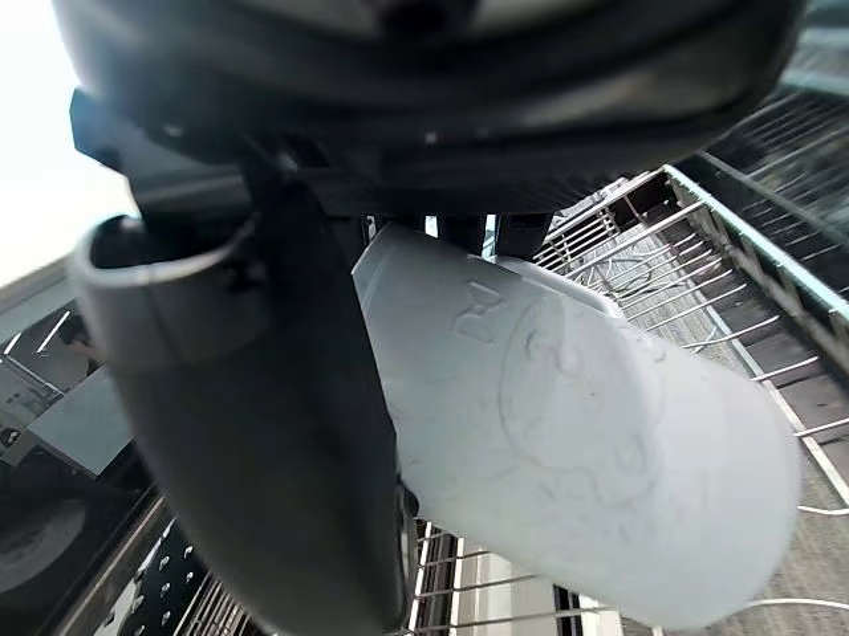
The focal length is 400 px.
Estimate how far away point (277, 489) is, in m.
0.058
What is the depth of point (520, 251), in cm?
13.1
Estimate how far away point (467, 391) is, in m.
0.081
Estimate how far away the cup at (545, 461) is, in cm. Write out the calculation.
Physical size ~ 5.7 cm
Edge pixels: (501, 554), (615, 316)
Size in the image = sqrt((615 - 501)**2 + (554 - 316)**2) = 264 px
Distance from the camera = focal length * physical size / size in the image = 400 * 5.7 / 264 = 8.6 cm
